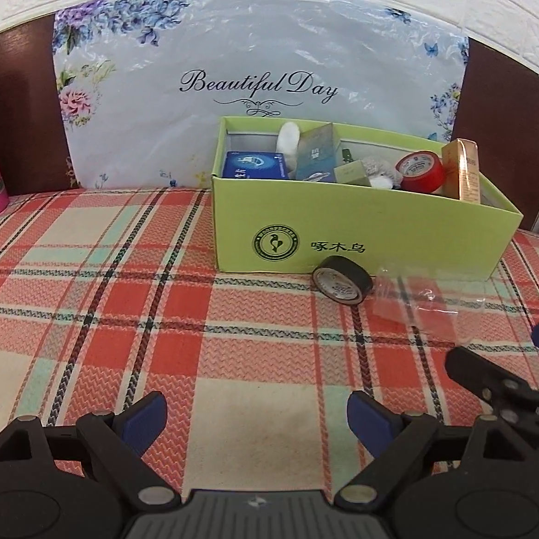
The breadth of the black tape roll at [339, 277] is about 4.2 cm.
